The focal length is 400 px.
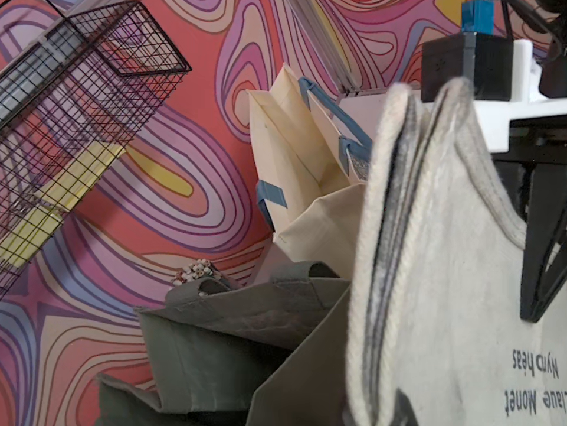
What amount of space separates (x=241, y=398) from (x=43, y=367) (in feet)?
1.024

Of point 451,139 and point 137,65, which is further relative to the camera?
point 137,65

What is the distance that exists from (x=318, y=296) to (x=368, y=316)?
0.782 ft

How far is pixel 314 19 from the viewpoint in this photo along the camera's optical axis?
0.881m

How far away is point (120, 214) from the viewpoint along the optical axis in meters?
0.660

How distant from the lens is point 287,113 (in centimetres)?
66.5

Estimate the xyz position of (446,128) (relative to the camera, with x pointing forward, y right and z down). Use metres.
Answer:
(0.103, 0.046, -0.022)

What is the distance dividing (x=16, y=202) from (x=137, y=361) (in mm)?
274

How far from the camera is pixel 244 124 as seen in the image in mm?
806

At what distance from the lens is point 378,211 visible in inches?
3.53

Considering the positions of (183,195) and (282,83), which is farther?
(183,195)

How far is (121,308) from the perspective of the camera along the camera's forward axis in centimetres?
66.9

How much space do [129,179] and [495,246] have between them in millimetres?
609

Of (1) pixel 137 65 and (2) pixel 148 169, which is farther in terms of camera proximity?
(2) pixel 148 169

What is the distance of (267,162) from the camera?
21.97 inches

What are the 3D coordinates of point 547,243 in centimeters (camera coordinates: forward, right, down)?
(16.2, 12.2, 1.3)

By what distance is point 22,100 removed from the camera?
1.748 feet

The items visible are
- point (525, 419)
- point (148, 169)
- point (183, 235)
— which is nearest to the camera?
point (525, 419)

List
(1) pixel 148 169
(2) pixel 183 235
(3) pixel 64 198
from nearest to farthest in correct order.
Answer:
(3) pixel 64 198, (1) pixel 148 169, (2) pixel 183 235

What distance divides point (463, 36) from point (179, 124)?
61.9 centimetres

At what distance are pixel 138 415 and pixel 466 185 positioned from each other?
14.76 inches

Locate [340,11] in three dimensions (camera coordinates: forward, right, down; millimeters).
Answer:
(845, 128, -414)

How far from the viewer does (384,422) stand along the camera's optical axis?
0.251ft
